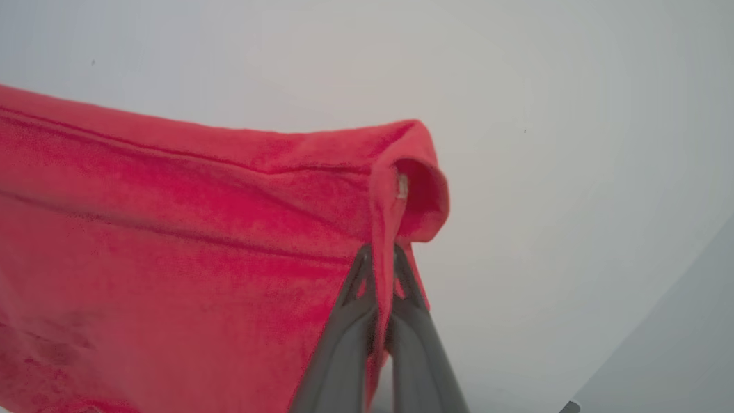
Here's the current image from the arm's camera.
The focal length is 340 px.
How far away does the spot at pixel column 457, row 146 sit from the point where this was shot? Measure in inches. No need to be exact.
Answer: 16 in
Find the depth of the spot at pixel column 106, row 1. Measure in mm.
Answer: 403 mm
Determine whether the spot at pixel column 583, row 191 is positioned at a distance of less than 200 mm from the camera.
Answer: nope
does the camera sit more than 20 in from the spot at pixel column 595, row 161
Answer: nope
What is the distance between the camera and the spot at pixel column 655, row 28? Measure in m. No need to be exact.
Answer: 0.32 m
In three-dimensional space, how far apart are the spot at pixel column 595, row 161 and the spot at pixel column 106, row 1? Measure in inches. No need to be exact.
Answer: 24 in
